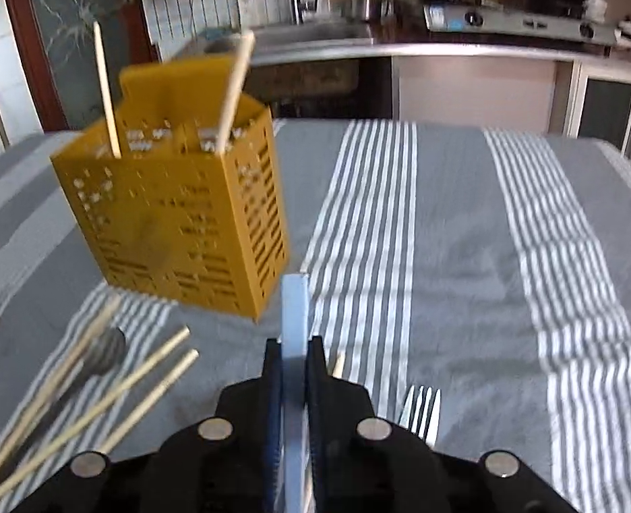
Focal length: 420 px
[request] between the metal spoon at pixel 102,352 and the table at pixel 493,237 which is further from camera
[reply] the table
[request] How far back from the lens is the fork at pixel 420,409?
[reply] 8.9 in
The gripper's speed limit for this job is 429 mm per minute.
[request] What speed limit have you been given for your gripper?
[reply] The speed limit is 429 mm per minute.
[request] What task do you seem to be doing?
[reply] Sorting utensils into a holder
[request] Estimate depth: pixel 561,392.
[reply] 8.5 in
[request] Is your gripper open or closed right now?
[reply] Your gripper looks closed, with its fingers together around a thin pale blue strip.
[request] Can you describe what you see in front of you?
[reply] A yellow perforated holder with two sticks in it stands on a grey and white striped tablecloth, with more sticks and cutlery lying nearby and a kitchen counter behind.
[request] between pixel 389,17 and pixel 152,403 which is further from camera
[reply] pixel 389,17
